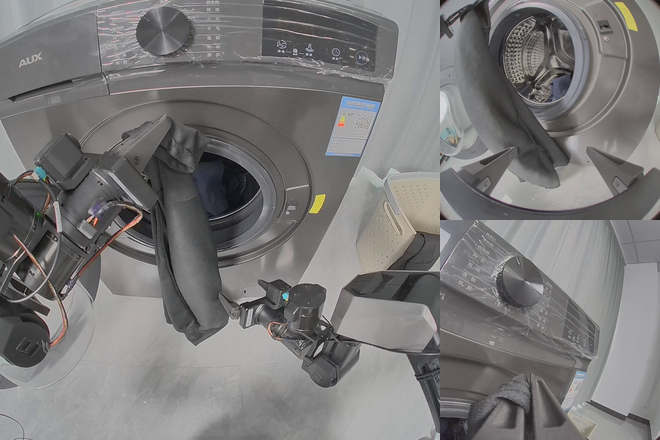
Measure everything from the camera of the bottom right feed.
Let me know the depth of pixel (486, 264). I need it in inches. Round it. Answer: Approx. 5 inches
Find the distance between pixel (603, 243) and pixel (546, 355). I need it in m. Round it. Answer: Approx. 2.01 meters
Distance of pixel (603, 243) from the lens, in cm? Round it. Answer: Approx. 160 centimeters
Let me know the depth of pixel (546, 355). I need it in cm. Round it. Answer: Approx. 22 centimeters
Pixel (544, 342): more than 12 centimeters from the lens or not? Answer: Yes
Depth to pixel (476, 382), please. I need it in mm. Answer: Approx. 151 millimeters
